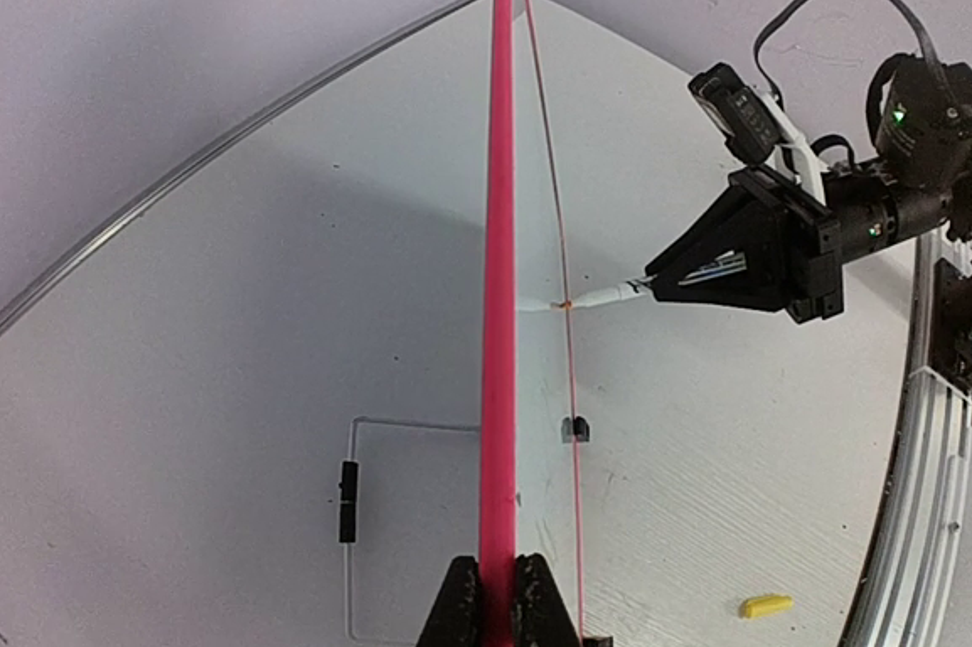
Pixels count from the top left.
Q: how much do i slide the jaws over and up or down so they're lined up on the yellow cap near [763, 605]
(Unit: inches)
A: right: 7.6 and down: 11.2
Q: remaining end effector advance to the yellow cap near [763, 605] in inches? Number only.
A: 6.1
